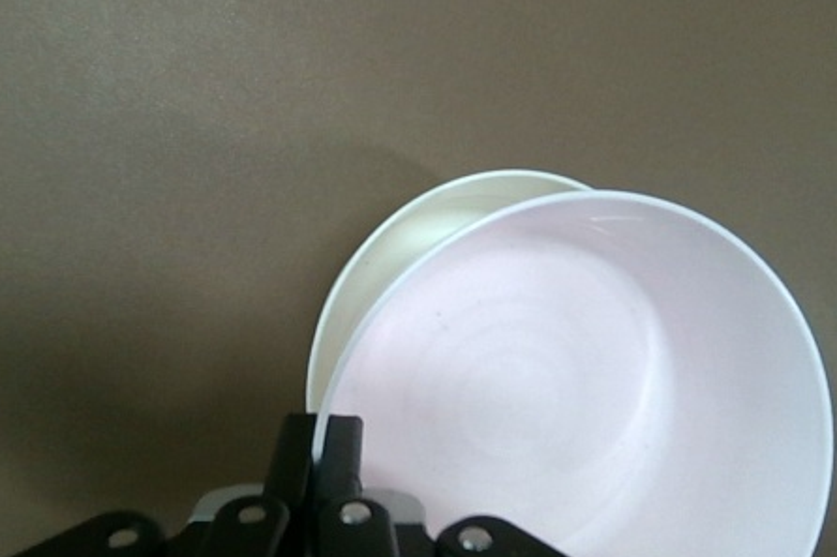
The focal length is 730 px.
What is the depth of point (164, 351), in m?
0.22
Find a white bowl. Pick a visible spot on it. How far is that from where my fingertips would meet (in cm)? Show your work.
Where the fingertips would meet: pixel (320, 459), depth ≈ 16.4 cm
White bowl: pixel (592, 372), depth ≈ 18.7 cm
Ahead = object depth - fingertip depth = 18.7 - 16.4 = 2.3 cm
Right of the fingertips ≈ 6.9 cm
Down from the fingertips ≈ -1.4 cm
Total distance = √(ahead² + right² + down²) = √(2.3² + 6.9² + (-1.4)²) = 7.4 cm
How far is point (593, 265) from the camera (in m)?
0.18
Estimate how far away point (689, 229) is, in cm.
15.1
